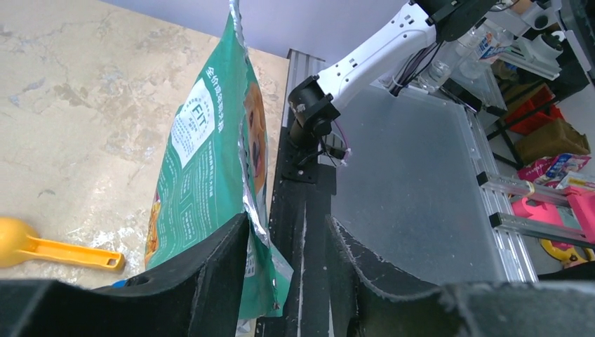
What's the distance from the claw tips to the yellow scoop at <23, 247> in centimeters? 42.0cm.
